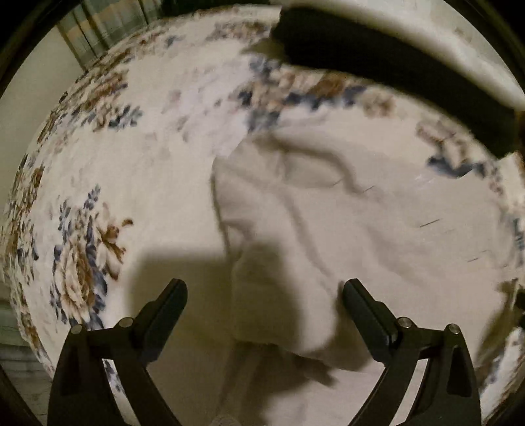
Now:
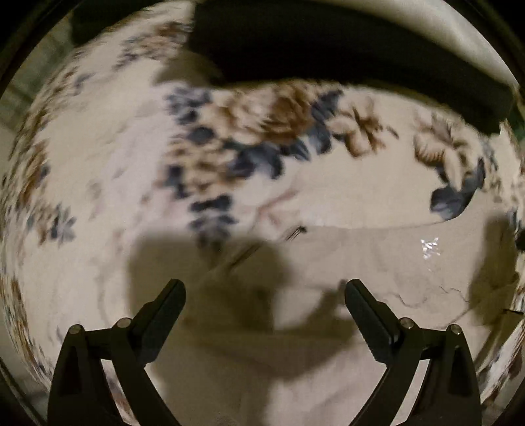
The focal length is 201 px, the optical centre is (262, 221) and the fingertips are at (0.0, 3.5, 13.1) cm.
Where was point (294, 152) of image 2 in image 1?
[327, 103]
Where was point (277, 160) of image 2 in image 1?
[315, 102]
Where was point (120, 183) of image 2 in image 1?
[200, 94]
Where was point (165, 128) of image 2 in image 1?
[243, 74]
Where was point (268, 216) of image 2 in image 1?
[302, 126]
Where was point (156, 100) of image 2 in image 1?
[239, 61]
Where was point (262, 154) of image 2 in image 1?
[305, 98]
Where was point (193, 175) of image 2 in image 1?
[257, 99]
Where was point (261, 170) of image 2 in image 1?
[303, 105]
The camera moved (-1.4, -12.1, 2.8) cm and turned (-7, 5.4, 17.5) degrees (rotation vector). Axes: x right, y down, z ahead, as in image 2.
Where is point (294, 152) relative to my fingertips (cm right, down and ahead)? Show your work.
Match in image 1: (327, 103)
Lens distortion: too large to triangulate
Depth ≈ 15.4 cm
Right of the camera ≈ 2.6 cm
Down from the camera ≈ -5.6 cm
Offset = (right, down, depth) − fingertips = (2.6, -5.6, 15.4) − (0.0, 3.5, 13.1) = (2.6, -9.1, 2.3) cm
Between the fingers? no
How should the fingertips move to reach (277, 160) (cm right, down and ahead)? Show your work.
Match in image 1: (315, 102)
Lens distortion: too large to triangulate
Depth ≈ 15.4 cm
Right of the camera ≈ 1.2 cm
Down from the camera ≈ -4.9 cm
Offset = (right, down, depth) − fingertips = (1.2, -4.9, 15.4) − (0.0, 3.5, 13.1) = (1.2, -8.4, 2.3) cm
Between the fingers? no
